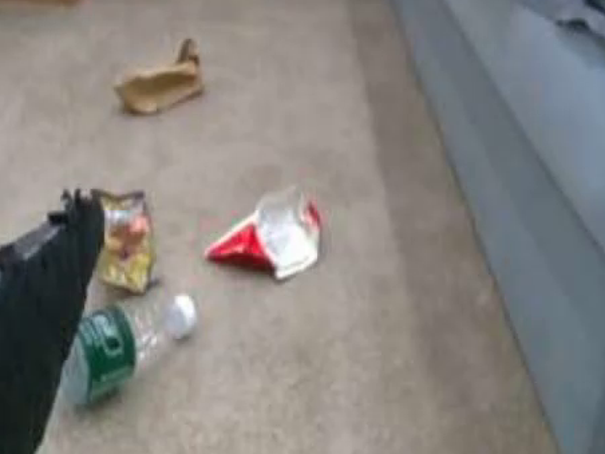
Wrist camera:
Question: Who's farther from the camera here, the tan scrap at pixel column 158, row 85 or the red-and-white wrapper at pixel column 269, row 232?
Answer: tan scrap

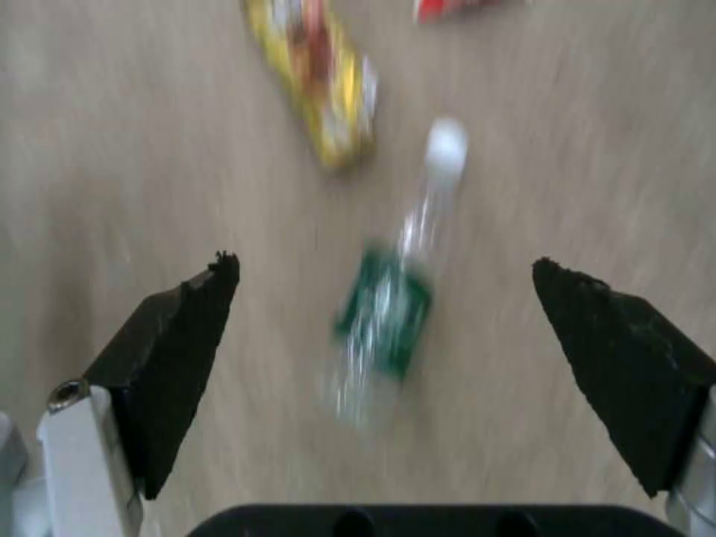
Question: Who's farther from the camera here, the spot at pixel column 583, row 463 or the spot at pixel column 322, row 191?
Answer: spot at pixel column 322, row 191

